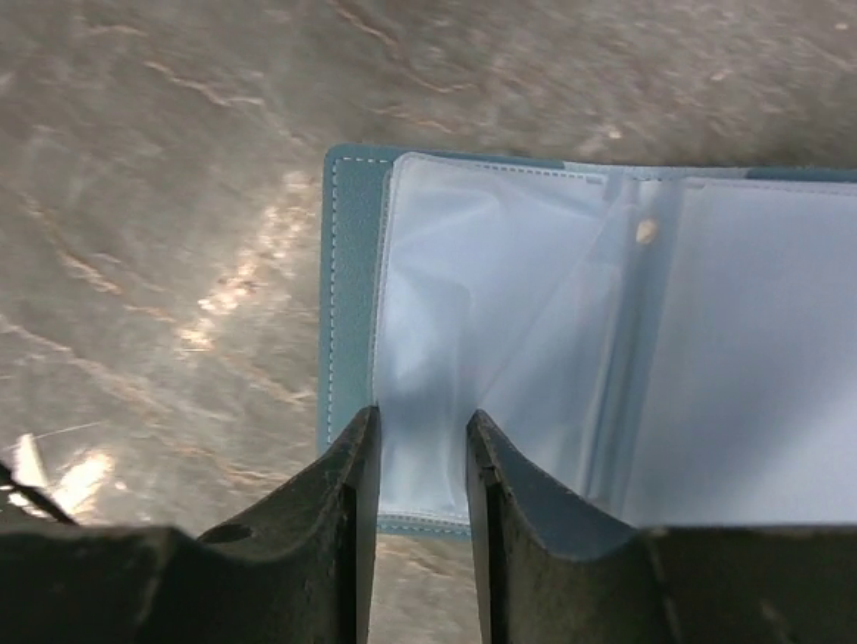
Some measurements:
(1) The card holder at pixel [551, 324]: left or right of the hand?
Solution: Right, that's it.
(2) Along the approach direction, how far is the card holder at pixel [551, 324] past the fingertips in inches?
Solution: 0.7 in from the fingertips.
